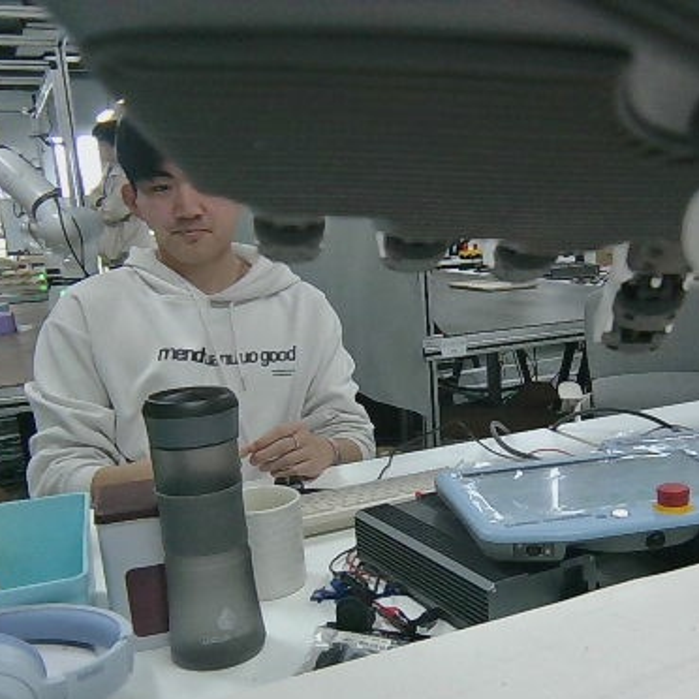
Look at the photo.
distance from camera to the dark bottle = 727 millimeters
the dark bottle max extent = 236 millimeters
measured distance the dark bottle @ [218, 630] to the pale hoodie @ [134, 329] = 778 millimeters
